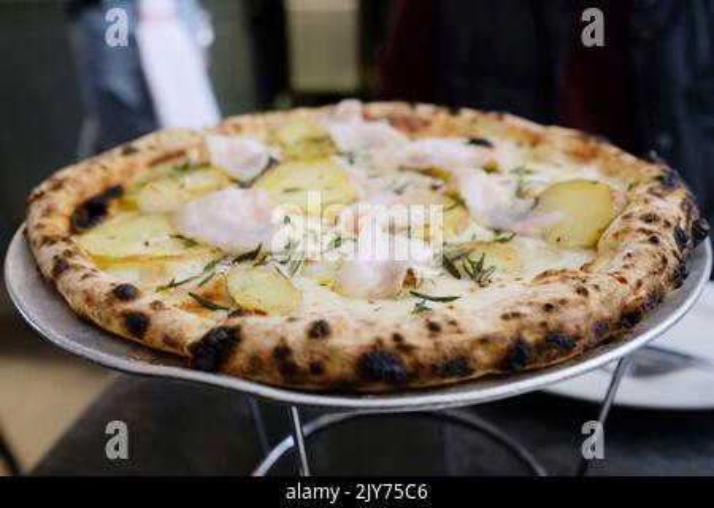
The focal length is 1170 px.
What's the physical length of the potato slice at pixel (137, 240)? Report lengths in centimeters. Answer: about 5.7 centimeters
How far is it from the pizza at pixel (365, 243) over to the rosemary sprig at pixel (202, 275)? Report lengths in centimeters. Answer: about 6.9 centimeters
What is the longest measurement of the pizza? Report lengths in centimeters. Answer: about 28.6 centimeters
